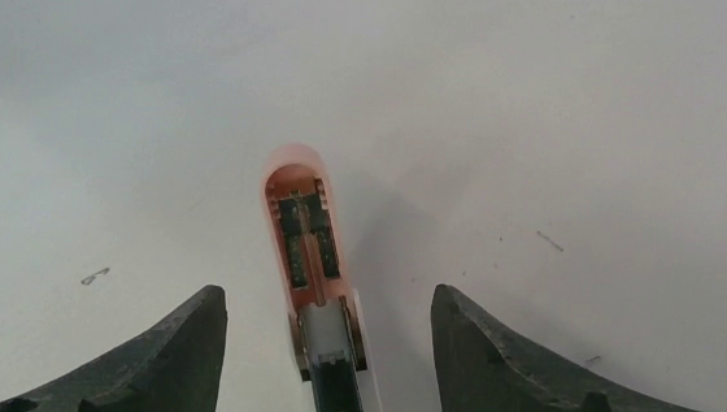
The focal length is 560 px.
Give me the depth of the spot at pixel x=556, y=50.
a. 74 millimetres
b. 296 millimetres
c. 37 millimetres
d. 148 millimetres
b
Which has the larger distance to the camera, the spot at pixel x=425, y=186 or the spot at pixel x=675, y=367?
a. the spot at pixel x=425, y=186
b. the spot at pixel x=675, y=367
a
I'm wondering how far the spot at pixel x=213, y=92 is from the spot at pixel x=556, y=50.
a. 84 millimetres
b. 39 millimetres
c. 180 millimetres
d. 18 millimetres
c
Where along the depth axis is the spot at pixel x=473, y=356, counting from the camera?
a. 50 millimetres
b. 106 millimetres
b
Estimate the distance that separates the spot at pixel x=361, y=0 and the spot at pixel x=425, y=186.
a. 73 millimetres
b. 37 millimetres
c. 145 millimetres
c
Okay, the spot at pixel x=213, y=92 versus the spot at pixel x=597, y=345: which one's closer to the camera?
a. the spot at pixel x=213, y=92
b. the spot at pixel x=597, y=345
b
